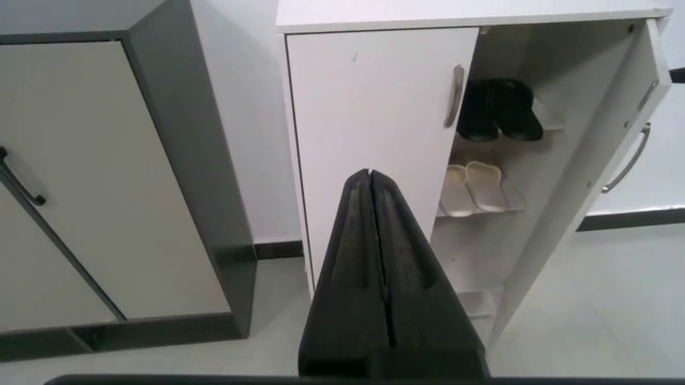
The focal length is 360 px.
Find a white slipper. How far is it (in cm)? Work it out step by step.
Pixel: (484, 174)
Opposite edges: (468, 190), (500, 184)
Size in pixels = √((500 − 468)² + (190 − 184)²) = 33 px
Actual size ≈ 7.4 cm
Depth = focal length × actual size / size in pixels = 360 × 7.4 / 33 = 80.7 cm
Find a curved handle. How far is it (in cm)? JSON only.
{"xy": [36, 199], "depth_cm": 54.3}
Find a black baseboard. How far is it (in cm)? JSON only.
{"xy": [282, 249], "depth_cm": 106.4}
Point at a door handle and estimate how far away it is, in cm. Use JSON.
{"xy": [457, 78], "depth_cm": 47.0}
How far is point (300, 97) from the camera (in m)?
0.47
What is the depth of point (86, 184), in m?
0.54
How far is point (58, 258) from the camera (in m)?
0.64
